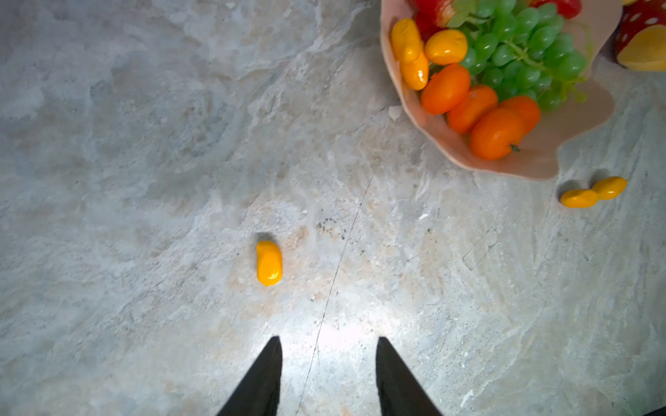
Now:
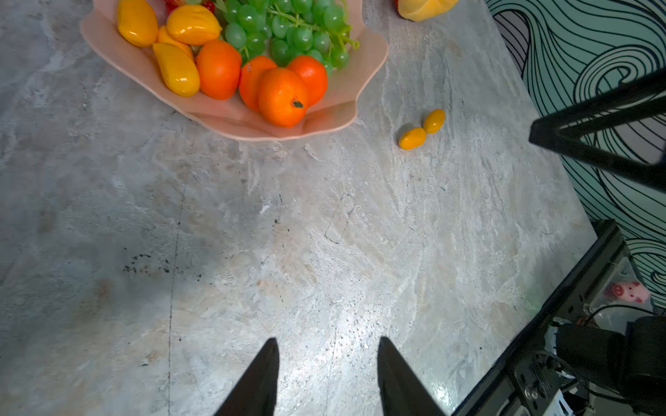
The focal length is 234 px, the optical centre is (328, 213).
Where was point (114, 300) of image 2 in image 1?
[306, 245]
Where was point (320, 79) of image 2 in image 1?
[532, 124]
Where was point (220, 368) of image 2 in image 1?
[356, 327]
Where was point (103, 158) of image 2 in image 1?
[326, 133]
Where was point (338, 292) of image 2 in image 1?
[457, 311]
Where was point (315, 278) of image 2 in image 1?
[443, 291]
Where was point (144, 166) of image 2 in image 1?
[350, 149]
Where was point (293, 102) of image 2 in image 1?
[510, 144]
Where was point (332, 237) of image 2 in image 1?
[468, 262]
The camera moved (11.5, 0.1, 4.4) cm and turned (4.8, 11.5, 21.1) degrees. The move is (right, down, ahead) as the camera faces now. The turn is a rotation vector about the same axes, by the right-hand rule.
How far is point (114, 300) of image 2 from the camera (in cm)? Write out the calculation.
Same point in image 1: (306, 245)
Lens distortion: small
Corrected for the turn = (306, 245) rotated by (-4.8, -11.5, -21.1) degrees = (275, 281)
Disparity in x = 275 - 114 = 161 px
Pixels from centre = 275 - 328 = -53 px
Depth = (focal length * move right - pixels from centre * move ahead) / disparity = (234 * 11.5 - (-53) * 4.4) / 161 = (2691 - (-233.2)) / 161 = 2924.2 / 161 = 18.2 cm
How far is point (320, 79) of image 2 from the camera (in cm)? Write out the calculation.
Same point in image 1: (532, 124)
Lens distortion: small, but non-square pixels can throw off triangulation
Depth ~ 21.6 cm
